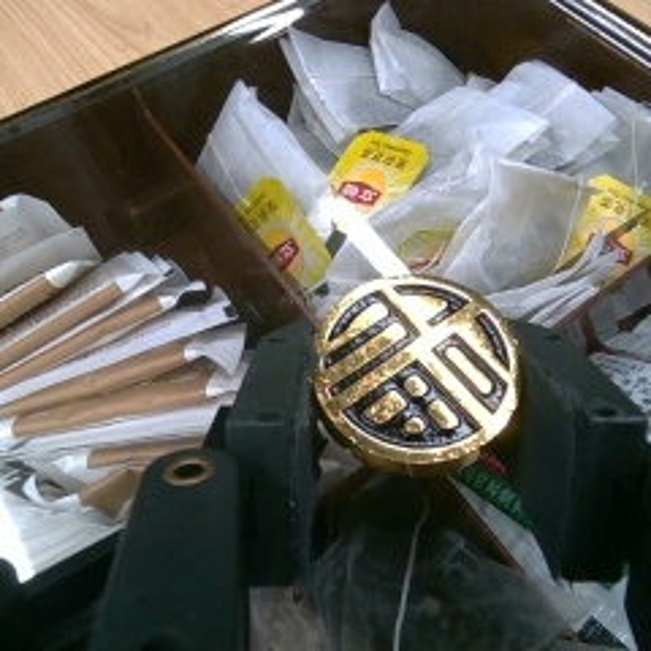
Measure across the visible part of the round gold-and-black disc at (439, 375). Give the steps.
Actual size ≈ 3.0 cm
Edges: (316, 375), (516, 375)
Apparent size = 516 − 316 = 200 px
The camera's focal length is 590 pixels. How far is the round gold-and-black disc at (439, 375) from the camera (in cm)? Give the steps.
Depth = focal length × actual size / apparent size = 590 × 3.0 / 200 = 8.8 cm
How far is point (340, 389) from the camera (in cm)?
8.6
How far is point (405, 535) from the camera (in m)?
0.107
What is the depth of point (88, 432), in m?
0.126
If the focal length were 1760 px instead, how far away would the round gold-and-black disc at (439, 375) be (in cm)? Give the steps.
Depth = focal length × actual size / apparent size = 1760 × 3.0 / 200 = 26.4 cm
